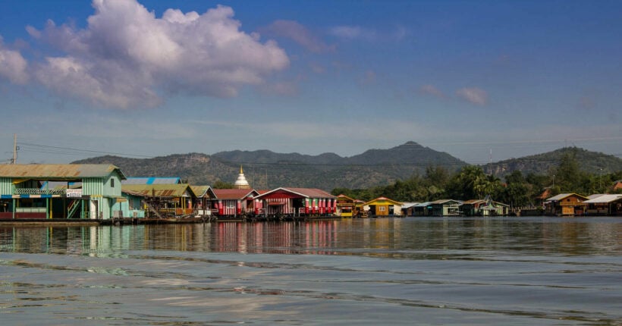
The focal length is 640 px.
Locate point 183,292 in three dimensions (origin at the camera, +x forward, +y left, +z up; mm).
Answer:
(13289, 2661, -2692)

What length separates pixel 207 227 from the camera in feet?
218

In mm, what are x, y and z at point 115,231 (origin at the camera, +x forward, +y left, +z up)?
(50125, 15336, -5390)

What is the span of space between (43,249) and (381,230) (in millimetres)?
30107

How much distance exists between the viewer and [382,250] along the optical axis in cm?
2558

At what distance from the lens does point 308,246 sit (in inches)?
1136

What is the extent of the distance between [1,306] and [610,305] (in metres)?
10.6

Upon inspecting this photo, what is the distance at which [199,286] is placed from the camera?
1427 centimetres

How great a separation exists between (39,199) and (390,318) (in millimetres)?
70727

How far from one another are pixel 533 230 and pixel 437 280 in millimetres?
38360

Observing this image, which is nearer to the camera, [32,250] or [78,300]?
[78,300]

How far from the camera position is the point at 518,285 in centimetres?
1377

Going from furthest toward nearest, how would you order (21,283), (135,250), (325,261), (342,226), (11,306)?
(342,226), (135,250), (325,261), (21,283), (11,306)

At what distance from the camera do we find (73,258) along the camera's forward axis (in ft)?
72.9

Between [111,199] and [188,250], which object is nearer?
[188,250]

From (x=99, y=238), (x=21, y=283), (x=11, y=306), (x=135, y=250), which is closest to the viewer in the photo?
(x=11, y=306)

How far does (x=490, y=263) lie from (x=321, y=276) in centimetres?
588

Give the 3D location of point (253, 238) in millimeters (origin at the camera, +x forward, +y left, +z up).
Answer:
(38562, 3459, -4559)

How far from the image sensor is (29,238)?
38812 millimetres

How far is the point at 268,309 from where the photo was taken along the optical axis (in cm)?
1098

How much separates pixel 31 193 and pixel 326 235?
140 feet

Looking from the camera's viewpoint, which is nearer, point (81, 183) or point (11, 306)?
point (11, 306)

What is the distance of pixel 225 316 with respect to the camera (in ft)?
33.8
